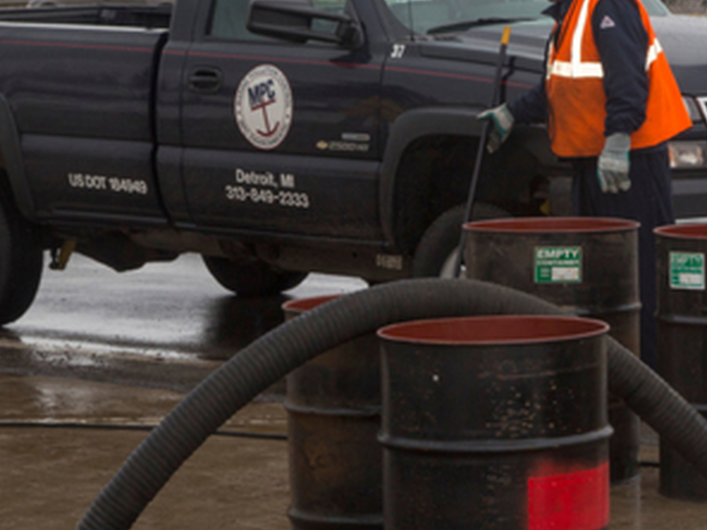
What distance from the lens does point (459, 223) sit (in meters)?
9.47

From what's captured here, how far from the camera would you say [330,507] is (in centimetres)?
628

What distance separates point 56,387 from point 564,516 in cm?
492

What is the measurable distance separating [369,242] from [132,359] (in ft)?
5.38

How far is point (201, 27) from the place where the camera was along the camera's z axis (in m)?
10.6

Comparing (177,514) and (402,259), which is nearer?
(177,514)

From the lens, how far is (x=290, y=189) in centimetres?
1018

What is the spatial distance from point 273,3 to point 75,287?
468cm

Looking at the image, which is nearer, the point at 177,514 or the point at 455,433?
the point at 455,433

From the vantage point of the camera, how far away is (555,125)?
876cm

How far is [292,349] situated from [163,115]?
202 inches

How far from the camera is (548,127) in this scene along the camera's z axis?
902 cm

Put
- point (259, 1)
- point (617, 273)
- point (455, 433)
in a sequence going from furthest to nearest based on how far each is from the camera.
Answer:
point (259, 1) > point (617, 273) > point (455, 433)

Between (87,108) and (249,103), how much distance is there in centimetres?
105

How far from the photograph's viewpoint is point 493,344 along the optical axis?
5.53 m

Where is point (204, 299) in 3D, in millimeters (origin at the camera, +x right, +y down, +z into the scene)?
(-863, 202, 13074)

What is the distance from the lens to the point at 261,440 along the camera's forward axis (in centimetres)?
895

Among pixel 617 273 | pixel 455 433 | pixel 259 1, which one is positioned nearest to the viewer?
pixel 455 433

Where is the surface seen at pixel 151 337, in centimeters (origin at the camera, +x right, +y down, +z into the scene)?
(-105, 38, 1173)

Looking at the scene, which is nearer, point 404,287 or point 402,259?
point 404,287

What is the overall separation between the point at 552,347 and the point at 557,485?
13.9 inches

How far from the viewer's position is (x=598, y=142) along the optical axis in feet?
28.5

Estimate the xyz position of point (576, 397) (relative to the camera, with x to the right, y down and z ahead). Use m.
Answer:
(0.56, 0.33, 5.61)
